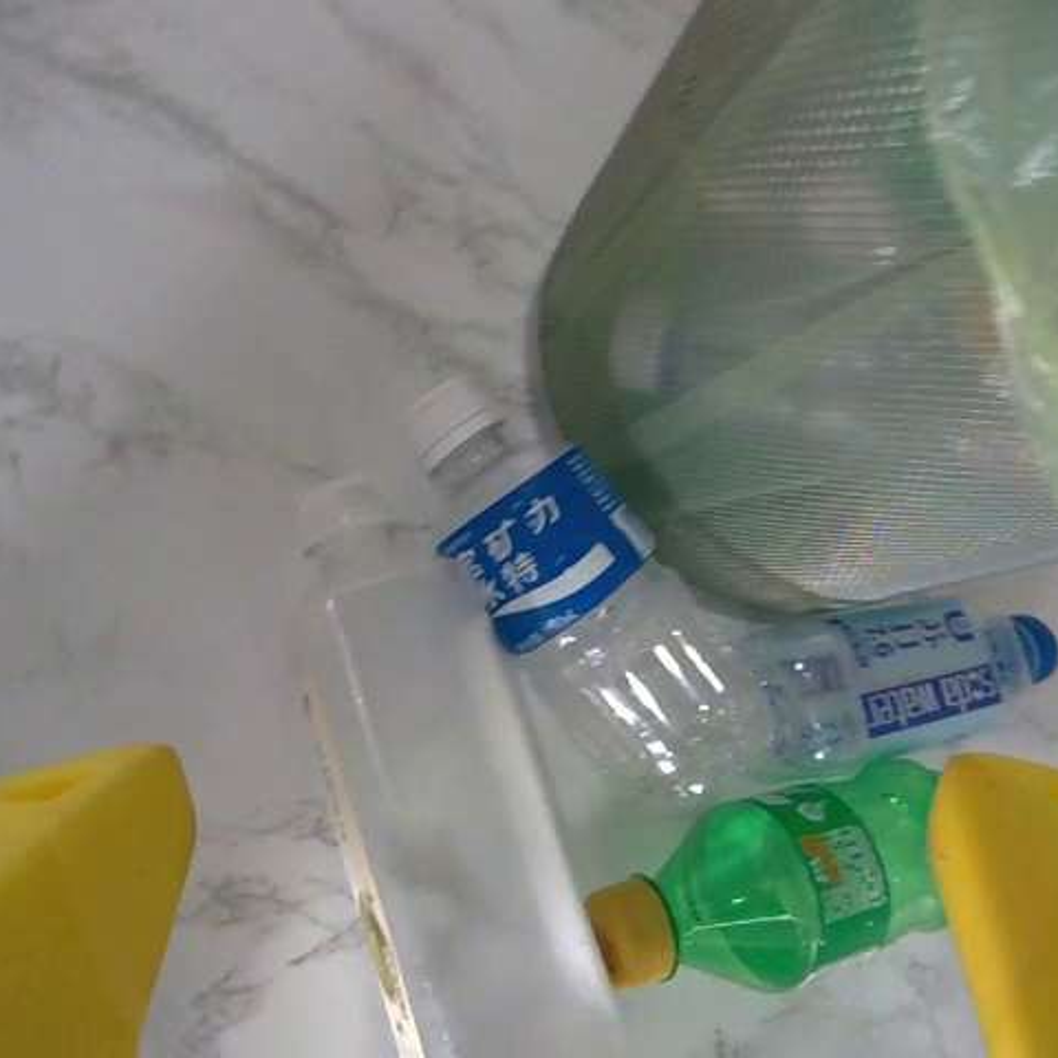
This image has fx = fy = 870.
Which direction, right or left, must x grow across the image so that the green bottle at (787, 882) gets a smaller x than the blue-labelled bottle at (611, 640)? Left
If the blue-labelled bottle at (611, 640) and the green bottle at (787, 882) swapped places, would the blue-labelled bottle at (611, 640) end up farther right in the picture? Yes
